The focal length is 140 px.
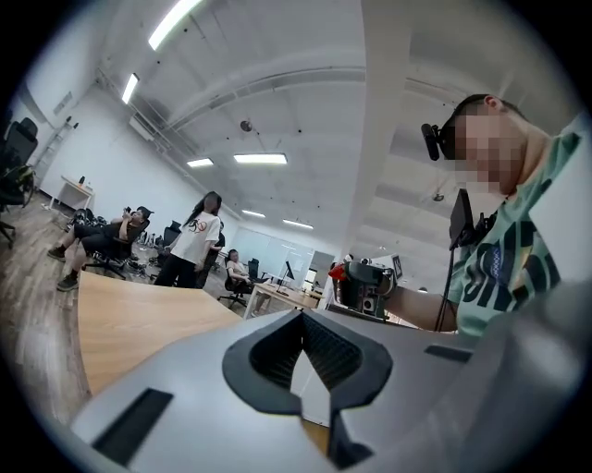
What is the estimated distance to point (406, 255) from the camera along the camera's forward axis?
17.900ft

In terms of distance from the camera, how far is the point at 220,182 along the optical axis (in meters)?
5.175

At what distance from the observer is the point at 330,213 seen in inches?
212.77

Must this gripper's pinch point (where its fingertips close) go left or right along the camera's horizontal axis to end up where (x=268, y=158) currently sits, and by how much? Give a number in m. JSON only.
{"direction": "left", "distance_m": 0.541}

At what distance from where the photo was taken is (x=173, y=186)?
3.727m

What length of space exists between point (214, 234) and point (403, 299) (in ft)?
5.734

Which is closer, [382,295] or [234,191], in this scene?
[382,295]

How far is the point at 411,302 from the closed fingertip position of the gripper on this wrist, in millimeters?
339

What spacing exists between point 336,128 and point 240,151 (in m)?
2.823

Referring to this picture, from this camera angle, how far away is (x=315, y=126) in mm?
2201

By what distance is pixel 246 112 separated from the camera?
219.8 centimetres

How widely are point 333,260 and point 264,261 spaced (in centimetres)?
300.2

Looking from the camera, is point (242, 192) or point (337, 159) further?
point (242, 192)

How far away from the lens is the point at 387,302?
0.289 meters

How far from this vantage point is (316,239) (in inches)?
236.30

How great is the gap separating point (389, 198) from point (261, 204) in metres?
5.669

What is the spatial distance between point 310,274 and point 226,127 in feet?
19.213

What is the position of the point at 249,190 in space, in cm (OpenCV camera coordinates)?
(-217.6, -205.9, 580.8)

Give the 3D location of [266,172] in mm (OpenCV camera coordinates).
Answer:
(-1015, -2090, 4180)

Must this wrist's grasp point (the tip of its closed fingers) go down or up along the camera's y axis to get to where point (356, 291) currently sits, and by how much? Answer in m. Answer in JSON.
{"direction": "down", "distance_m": 0.064}

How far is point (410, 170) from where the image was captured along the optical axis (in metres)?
2.222

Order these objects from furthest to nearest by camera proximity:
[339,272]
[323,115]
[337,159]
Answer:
[337,159]
[323,115]
[339,272]

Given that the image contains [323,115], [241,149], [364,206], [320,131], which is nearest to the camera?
[364,206]

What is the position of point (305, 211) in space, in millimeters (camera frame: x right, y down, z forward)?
(320, -1145, 6036)

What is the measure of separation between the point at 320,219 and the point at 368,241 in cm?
240.3

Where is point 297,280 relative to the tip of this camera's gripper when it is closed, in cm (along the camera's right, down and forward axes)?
(-5.1, 174.2, 548.4)
